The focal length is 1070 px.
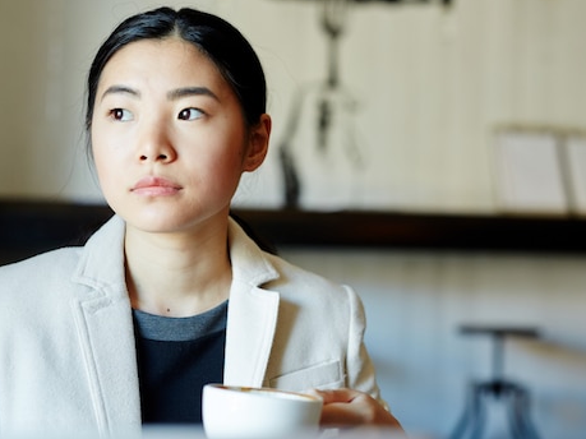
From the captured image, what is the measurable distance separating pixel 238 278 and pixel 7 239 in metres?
2.36

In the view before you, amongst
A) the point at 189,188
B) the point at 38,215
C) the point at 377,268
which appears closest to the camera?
the point at 189,188

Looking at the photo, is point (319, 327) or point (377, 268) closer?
point (319, 327)

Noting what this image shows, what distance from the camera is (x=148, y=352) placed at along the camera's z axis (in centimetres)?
100

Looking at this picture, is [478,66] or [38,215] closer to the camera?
[38,215]

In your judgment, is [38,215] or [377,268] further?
[377,268]

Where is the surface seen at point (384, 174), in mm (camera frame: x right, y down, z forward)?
(347, -171, 4008)

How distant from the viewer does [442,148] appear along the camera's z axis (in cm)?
404

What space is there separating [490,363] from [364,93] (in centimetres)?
114

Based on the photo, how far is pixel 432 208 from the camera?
4019 millimetres

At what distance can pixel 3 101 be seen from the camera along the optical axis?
3762mm

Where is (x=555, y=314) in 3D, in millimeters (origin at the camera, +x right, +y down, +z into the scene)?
(1029, 372, 4129)

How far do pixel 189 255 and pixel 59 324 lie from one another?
136 millimetres

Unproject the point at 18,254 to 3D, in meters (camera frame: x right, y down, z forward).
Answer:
(-0.85, 0.11, 3.33)

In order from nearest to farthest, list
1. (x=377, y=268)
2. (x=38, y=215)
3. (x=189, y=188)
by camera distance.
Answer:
(x=189, y=188) → (x=38, y=215) → (x=377, y=268)

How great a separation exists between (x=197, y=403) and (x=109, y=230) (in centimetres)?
19

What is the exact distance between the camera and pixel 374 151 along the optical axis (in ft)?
13.1

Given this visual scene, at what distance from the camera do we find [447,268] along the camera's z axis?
13.3 ft

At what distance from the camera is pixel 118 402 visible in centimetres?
93

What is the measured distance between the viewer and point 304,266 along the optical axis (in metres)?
3.97

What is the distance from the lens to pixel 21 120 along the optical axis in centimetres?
376

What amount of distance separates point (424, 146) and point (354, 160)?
0.91 ft

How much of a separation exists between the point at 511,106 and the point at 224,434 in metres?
3.54
